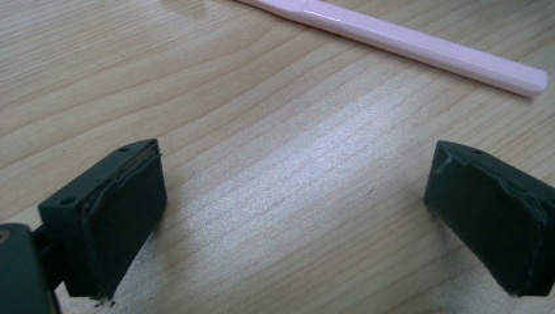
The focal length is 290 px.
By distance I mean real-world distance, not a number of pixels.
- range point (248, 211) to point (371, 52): 8.7 cm.
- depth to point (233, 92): 11.6 cm.
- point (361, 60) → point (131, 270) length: 11.8 cm.
